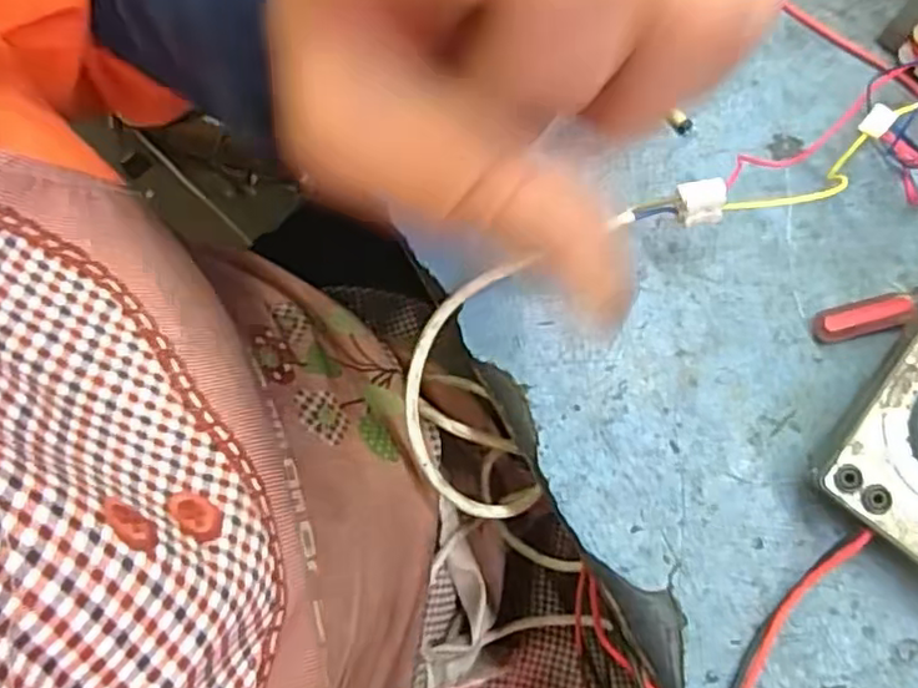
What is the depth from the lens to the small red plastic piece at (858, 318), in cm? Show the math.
Edges: (811, 330), (917, 306)
Actual size across the line of sight ~ 5.1 cm
Size in the image = sqrt((917 - 811)**2 + (330 - 306)**2) = 109 px
Focal length ~ 750 px
Depth = focal length * actual size / size in the image = 750 * 5.1 / 109 = 35.1 cm
